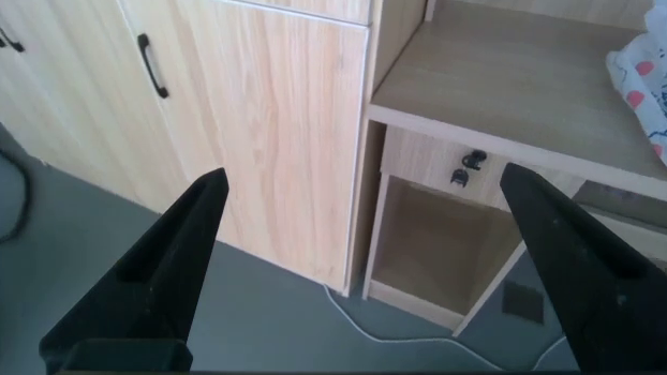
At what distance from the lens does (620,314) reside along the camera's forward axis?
0.077 m

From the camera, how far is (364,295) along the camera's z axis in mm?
1055

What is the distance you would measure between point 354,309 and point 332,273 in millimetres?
170

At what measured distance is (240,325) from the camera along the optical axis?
101.6cm

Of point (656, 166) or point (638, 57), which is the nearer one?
point (656, 166)

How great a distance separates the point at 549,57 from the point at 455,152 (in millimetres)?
300

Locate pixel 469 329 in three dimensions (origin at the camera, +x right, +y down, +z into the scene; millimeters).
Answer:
(401, 419, 1037)

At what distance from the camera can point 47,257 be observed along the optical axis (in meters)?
1.105

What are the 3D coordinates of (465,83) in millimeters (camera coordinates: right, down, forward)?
(222, -173, 594)

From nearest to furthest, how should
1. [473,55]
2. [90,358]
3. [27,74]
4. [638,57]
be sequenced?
1. [90,358]
2. [638,57]
3. [473,55]
4. [27,74]

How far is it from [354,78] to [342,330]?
75.9 cm

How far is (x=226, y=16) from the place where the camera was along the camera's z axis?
21.14 inches

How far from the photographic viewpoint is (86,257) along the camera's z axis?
3.637ft

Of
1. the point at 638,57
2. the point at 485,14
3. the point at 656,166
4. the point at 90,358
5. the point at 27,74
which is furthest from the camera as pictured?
the point at 27,74

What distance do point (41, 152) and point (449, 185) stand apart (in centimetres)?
135.0

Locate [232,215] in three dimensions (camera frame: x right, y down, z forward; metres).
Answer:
(-0.272, 0.079, 0.962)

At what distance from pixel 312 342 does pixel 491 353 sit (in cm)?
50.9

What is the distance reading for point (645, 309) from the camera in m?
0.073

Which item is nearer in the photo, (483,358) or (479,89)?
(479,89)

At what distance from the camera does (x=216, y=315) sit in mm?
1031

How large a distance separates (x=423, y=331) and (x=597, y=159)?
2.366ft

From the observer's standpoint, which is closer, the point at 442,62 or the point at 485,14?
the point at 442,62

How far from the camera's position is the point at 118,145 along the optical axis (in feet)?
3.125
